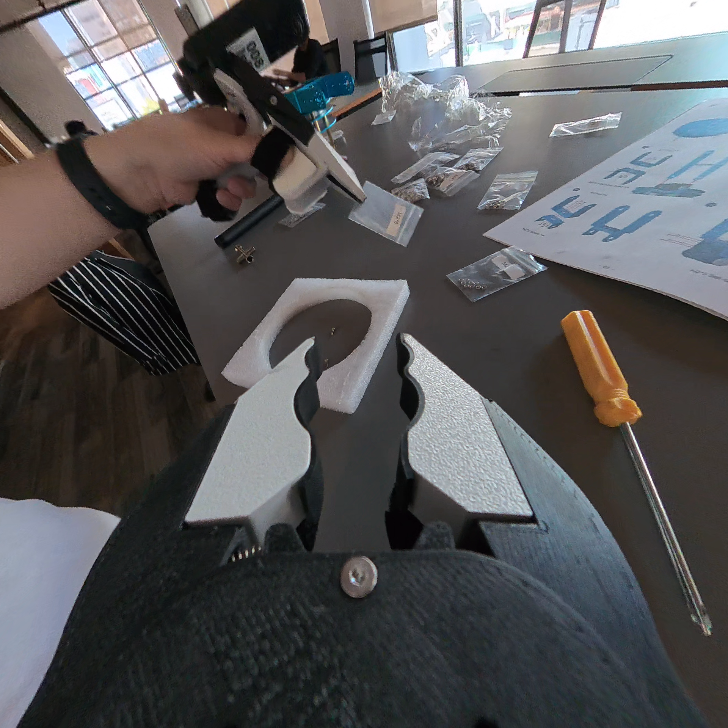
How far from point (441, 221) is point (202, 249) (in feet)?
1.123

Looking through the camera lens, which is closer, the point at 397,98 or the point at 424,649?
the point at 424,649

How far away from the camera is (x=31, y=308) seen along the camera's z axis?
3747mm

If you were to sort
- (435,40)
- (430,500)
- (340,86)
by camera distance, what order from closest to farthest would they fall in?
(430,500) → (340,86) → (435,40)

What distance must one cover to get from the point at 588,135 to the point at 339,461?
0.428 meters

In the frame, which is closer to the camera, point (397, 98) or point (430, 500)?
point (430, 500)

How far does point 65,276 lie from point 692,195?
5.402 feet

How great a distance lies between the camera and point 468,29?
331.8 centimetres

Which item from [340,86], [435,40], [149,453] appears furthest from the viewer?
[435,40]

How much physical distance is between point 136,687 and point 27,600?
243 millimetres

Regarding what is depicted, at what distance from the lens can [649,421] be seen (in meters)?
0.145

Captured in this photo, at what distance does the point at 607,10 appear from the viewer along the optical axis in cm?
248.1

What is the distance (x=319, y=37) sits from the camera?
4696 mm

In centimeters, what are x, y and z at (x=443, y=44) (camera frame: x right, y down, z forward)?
(94.4, -378.3, 361.3)

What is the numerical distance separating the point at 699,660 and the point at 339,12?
6.229 meters

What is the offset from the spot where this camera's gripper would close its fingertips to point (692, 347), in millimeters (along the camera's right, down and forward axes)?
(175, 4, 8)

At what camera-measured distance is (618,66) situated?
430 mm

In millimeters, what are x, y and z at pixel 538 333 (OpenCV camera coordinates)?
(110, -20, 193)

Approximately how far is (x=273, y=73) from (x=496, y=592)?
14.735ft

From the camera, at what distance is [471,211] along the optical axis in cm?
30.5

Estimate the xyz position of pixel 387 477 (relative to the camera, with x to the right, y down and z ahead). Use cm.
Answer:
(1.3, 6.1, 16.4)

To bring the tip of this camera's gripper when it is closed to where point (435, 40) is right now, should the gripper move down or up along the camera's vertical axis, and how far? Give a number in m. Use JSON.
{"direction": "up", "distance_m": 3.874}

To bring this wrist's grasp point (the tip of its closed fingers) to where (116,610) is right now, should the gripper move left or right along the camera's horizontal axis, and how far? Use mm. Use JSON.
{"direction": "left", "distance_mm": 39}

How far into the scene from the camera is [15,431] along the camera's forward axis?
2.230 m

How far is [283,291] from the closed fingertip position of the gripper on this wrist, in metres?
0.190

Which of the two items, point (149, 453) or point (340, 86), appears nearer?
point (340, 86)

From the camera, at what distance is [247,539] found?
6.3cm
